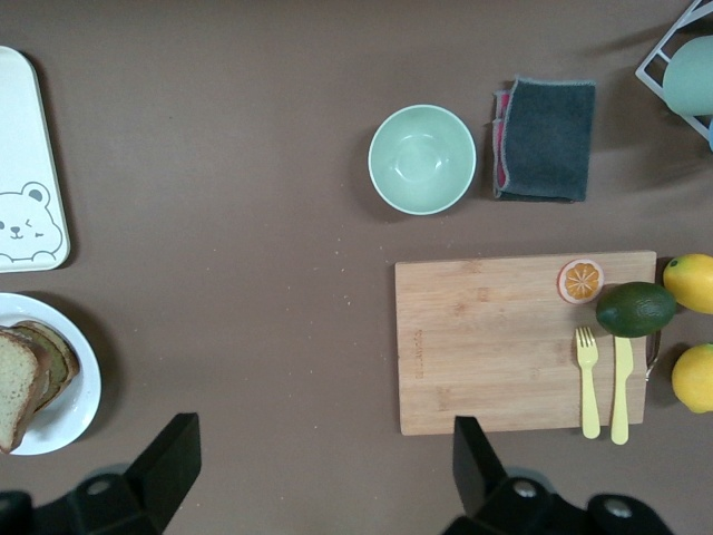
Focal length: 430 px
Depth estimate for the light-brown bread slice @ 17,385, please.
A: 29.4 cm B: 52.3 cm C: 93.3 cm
B: 52.3 cm
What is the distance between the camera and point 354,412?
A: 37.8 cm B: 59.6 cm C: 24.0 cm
B: 59.6 cm
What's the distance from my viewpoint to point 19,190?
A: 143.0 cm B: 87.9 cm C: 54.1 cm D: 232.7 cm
C: 54.1 cm
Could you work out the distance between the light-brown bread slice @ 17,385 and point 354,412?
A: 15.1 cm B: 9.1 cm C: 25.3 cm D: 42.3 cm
D: 42.3 cm
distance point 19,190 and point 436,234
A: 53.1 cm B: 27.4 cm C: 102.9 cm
A: 53.1 cm
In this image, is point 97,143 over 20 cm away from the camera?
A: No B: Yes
B: Yes
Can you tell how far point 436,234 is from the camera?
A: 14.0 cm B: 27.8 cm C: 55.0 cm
C: 55.0 cm
